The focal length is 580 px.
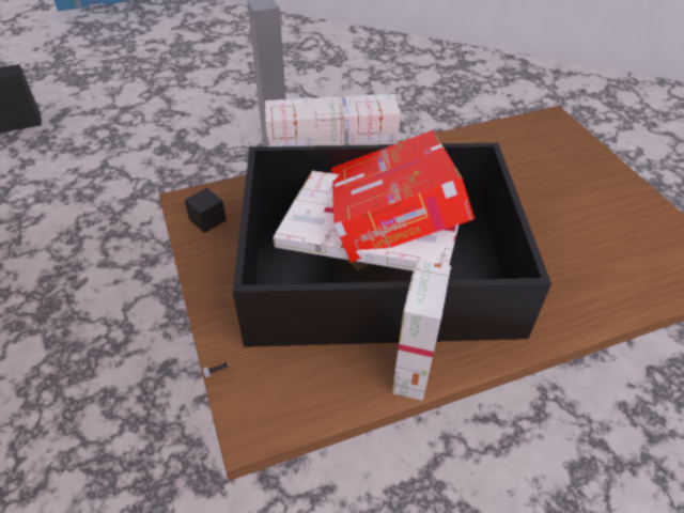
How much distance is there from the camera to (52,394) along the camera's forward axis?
1650 mm

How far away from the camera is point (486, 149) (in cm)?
92.9

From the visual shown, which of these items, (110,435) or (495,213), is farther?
(110,435)

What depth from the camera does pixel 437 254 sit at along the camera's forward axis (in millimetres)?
752

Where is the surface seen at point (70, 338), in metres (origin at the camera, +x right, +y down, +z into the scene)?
(-0.839, 0.252, 1.784)

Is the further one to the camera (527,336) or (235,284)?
(527,336)

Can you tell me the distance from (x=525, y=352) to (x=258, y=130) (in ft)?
6.488

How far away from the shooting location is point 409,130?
2.557 meters

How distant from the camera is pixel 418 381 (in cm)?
71.7

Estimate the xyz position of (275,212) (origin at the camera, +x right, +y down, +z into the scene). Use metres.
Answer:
(-0.114, -0.076, 0.988)

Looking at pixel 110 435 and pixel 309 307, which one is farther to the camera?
pixel 110 435

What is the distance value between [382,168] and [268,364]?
12.85 inches

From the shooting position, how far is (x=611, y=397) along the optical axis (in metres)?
1.661

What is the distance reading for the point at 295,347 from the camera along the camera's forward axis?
31.57 inches

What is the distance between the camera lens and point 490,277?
89.0 cm

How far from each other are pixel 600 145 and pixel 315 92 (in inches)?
72.62

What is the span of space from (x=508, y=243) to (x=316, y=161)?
12.83 inches
